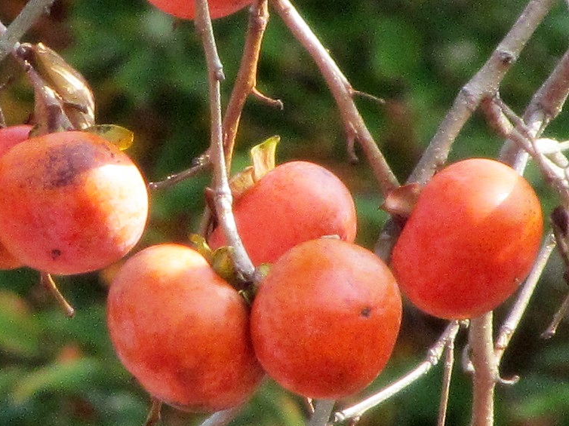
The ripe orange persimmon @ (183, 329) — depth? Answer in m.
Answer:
0.580 meters
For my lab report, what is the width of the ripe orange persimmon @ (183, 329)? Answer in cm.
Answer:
6.4 centimeters
